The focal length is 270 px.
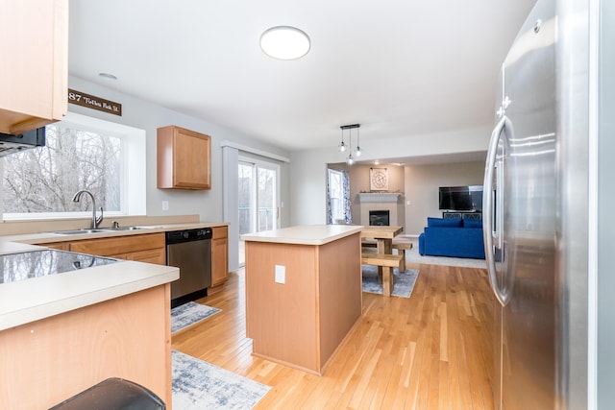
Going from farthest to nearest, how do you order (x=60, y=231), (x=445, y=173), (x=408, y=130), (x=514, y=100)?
1. (x=445, y=173)
2. (x=408, y=130)
3. (x=60, y=231)
4. (x=514, y=100)

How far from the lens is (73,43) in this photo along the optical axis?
2088mm

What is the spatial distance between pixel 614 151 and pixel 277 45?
201 centimetres

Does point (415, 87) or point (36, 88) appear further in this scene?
point (415, 87)

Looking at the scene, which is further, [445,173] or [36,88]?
[445,173]

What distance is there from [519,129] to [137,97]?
3624 millimetres

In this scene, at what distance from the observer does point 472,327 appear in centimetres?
244

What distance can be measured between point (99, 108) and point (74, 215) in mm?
1129

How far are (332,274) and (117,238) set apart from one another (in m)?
1.93

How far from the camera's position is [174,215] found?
3604mm

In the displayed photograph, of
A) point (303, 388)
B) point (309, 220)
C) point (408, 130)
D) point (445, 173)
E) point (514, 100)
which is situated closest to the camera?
point (514, 100)

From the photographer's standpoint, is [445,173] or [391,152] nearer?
[391,152]

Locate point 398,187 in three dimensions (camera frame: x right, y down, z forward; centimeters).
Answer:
(305, -58, 909)

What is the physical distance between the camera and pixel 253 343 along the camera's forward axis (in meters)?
2.06

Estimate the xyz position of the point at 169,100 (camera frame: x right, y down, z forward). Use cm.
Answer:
(-165, -125, 324)

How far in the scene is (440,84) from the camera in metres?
2.89

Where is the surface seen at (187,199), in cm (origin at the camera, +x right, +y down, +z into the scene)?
(-168, -8, 380)

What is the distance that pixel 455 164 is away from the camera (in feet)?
27.1

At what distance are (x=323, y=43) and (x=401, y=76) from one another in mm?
992

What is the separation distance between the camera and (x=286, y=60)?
2281 millimetres

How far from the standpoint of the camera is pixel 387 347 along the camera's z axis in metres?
2.14

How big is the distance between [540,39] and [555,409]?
3.23 feet

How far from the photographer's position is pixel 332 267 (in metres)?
2.02
